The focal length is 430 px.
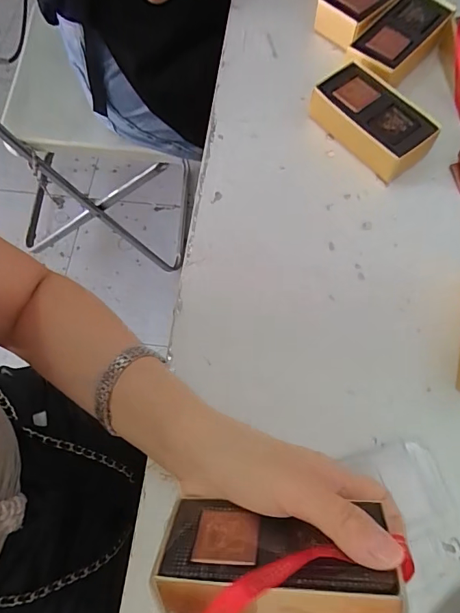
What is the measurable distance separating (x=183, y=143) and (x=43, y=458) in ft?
2.035

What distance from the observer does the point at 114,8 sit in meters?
0.672

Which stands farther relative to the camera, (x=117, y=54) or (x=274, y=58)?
(x=117, y=54)

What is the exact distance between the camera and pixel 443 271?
391mm

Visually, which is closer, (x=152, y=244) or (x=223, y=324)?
(x=223, y=324)

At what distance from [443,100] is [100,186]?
117.1cm

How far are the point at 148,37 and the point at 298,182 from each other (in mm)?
387

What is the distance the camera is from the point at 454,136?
460 mm

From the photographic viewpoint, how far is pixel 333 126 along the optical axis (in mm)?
462

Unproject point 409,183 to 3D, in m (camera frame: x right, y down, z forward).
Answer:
(0.169, -0.109, 0.445)

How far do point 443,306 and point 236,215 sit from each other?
19.9cm

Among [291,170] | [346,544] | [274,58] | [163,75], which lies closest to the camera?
[346,544]

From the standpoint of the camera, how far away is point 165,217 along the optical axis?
52.25 inches

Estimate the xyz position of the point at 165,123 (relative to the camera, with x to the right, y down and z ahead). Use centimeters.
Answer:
(-11.4, -30.2, 81.0)

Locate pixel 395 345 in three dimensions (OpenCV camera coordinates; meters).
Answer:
(0.136, 0.038, 0.363)

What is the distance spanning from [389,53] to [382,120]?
0.082 m

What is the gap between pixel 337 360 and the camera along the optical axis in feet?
1.180

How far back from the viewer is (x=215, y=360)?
36.2 cm

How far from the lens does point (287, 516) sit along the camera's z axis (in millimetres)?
204

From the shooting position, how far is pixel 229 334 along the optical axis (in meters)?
0.373

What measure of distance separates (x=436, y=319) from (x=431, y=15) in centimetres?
31.8

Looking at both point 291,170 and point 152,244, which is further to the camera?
point 152,244

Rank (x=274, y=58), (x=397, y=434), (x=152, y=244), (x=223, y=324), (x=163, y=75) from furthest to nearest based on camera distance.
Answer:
(x=152, y=244)
(x=163, y=75)
(x=274, y=58)
(x=223, y=324)
(x=397, y=434)
